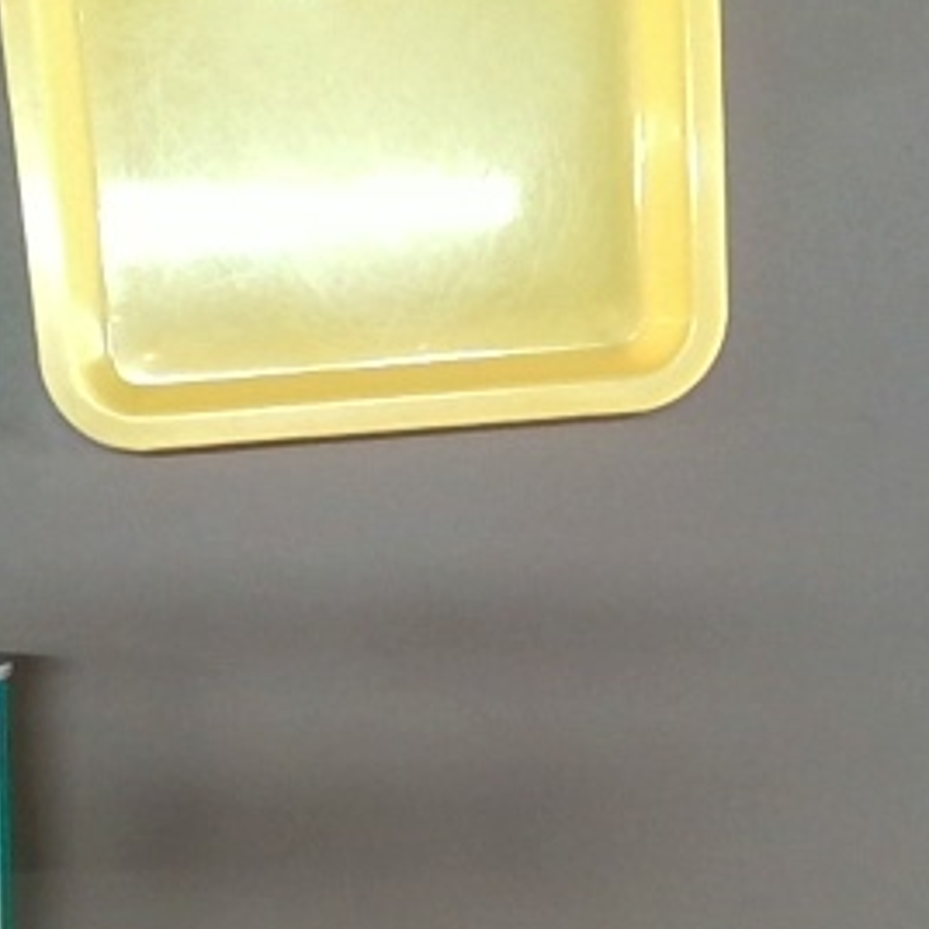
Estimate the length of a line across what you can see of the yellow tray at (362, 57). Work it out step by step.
Real size: about 26.2 cm
Edge pixels: (15, 120), (719, 103)
Apparent size = sqrt((719 - 15)^2 + (120 - 103)^2) = 704 px
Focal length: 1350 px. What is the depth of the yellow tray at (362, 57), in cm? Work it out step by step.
Depth = focal length * real size / apparent size = 1350 * 26.2 / 704 = 50.2 cm
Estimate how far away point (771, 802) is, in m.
0.580
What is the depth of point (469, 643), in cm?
56.2
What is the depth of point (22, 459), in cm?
54.1
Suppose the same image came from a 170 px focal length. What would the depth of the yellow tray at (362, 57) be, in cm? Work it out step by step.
Depth = focal length * real size / apparent size = 170 * 26.2 / 704 = 6.3 cm
